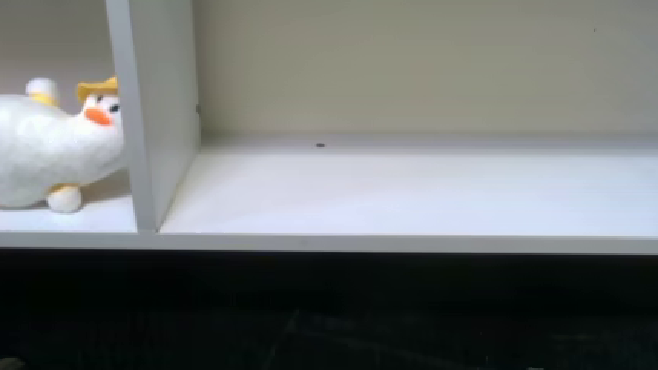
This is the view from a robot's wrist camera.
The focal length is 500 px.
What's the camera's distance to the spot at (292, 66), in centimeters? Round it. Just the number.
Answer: 45
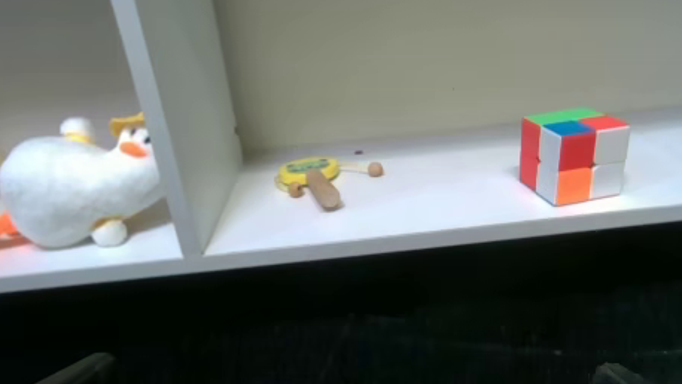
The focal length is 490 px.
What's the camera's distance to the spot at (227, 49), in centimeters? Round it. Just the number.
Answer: 44
